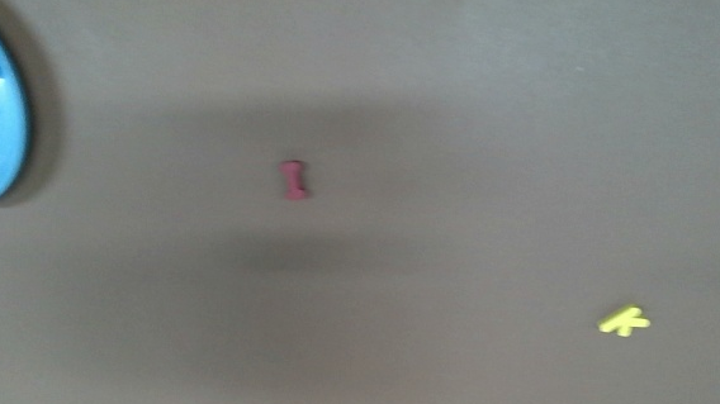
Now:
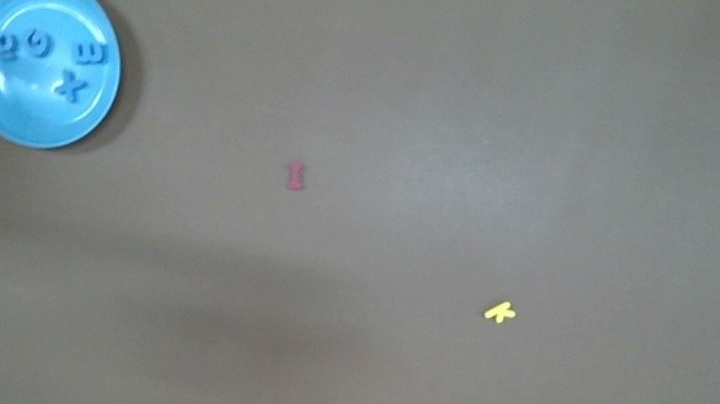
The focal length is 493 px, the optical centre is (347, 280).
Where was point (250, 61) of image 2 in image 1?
[189, 22]
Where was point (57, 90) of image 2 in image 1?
out of view
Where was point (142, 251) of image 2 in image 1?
[130, 309]
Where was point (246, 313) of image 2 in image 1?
[273, 364]
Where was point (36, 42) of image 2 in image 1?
out of view
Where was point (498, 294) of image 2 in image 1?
[622, 299]
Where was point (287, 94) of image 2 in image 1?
[254, 61]
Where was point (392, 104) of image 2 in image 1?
[417, 40]
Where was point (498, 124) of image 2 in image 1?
[603, 35]
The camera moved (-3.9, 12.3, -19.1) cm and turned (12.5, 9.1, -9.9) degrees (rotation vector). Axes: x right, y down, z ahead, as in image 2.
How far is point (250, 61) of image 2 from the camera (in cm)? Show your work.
Same point in image 1: (189, 22)
Lens distortion: small
Corrected for the turn = (189, 22) rotated by (-12.5, -9.1, 9.9) degrees = (154, 108)
Shift in x = 154 - 250 = -96 px
Pixels from centre = 154 - 347 = -193 px
Depth = (focal length * move right - pixels from centre * move ahead) / shift = (493 * (-3.9) - (-193) * (-19.1)) / (-96) = (-1922.7 - 3686.3) / (-96) = -5609 / (-96) = 58.4 cm
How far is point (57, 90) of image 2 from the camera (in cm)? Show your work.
Same point in image 1: out of view, so can't triangulate
Estimated depth: about 59.3 cm
